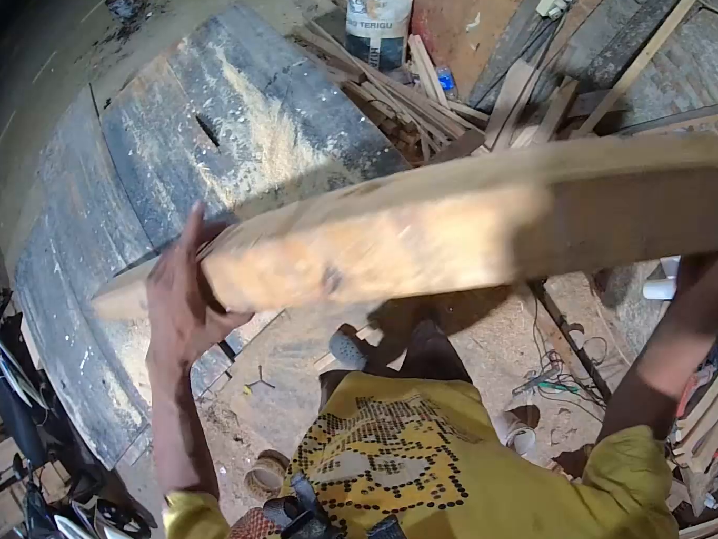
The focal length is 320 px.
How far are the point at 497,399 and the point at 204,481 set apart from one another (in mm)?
1440

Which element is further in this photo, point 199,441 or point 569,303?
point 569,303

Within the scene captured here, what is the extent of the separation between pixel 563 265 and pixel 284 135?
25.47 inches

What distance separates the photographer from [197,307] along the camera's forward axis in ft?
0.950

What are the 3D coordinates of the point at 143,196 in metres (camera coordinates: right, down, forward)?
(-0.560, -0.182, 0.676)

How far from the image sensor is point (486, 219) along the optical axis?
17.3 centimetres

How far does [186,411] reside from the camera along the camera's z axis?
1.027 ft

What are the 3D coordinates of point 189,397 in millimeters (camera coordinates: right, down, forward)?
(-207, 146, 323)

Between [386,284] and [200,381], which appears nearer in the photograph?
[386,284]

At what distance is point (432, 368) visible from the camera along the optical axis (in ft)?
2.213

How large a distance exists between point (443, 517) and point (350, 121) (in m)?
0.716

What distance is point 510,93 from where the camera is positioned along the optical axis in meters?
1.060

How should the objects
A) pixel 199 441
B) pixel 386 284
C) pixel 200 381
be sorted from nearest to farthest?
pixel 386 284
pixel 199 441
pixel 200 381

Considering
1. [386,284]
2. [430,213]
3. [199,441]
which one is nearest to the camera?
[430,213]

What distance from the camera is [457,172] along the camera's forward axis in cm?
19.0

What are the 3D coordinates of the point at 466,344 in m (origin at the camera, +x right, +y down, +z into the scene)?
(0.494, 0.351, 1.416)

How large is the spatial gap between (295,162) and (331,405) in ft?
1.612

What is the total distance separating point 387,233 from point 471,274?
0.198ft

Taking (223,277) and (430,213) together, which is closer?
(430,213)

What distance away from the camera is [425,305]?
1.414 metres

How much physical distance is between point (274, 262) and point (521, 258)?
0.180 meters

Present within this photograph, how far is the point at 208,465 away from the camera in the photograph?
0.332 meters

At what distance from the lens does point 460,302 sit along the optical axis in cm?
142.6
